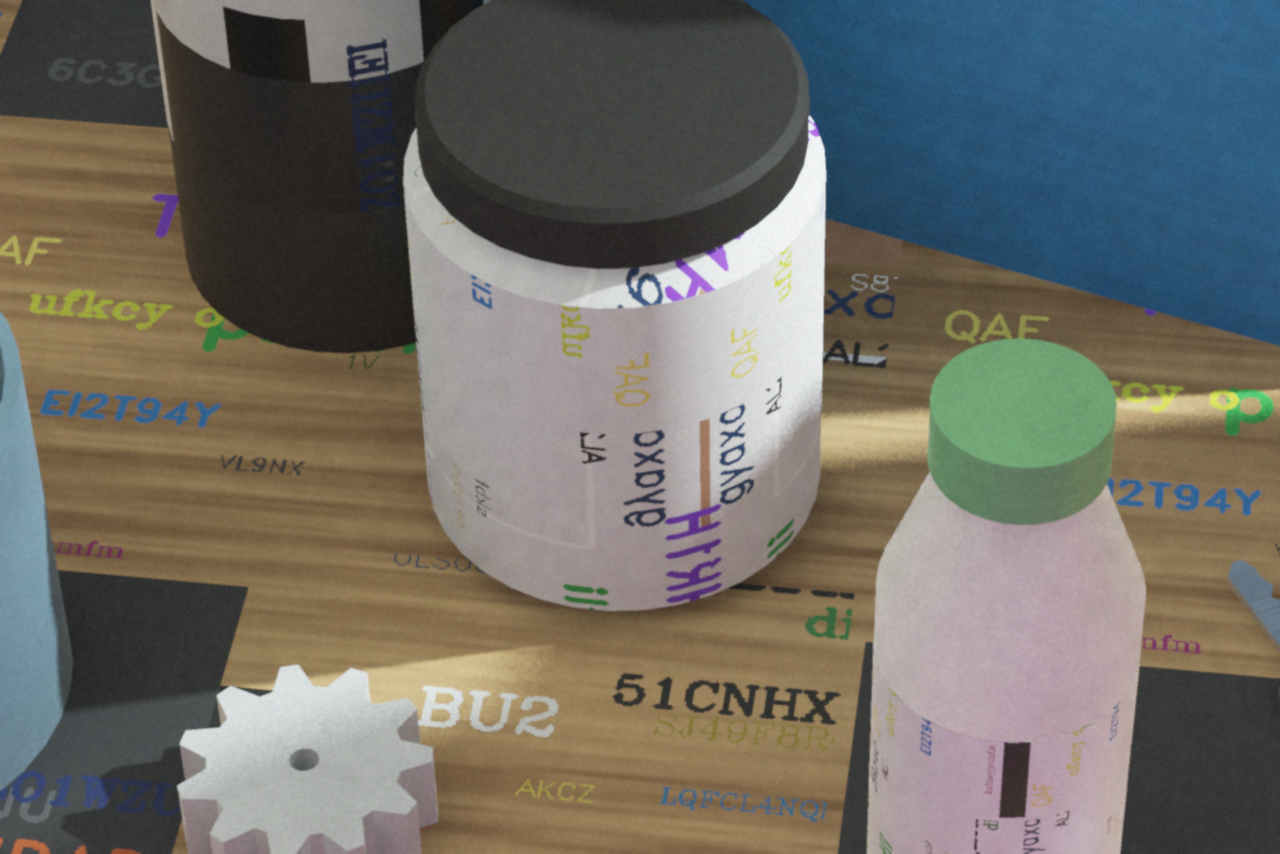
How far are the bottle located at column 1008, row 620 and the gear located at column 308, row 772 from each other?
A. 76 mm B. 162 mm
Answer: B
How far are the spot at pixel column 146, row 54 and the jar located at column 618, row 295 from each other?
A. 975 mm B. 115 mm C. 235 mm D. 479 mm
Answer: C
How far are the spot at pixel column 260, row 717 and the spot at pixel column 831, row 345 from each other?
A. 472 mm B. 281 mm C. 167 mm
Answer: C
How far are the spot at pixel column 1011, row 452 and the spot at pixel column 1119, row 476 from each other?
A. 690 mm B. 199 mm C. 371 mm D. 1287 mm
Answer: B
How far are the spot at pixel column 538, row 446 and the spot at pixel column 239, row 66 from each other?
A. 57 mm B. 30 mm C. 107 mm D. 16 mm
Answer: C
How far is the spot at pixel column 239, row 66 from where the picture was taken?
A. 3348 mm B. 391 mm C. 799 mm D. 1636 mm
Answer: C
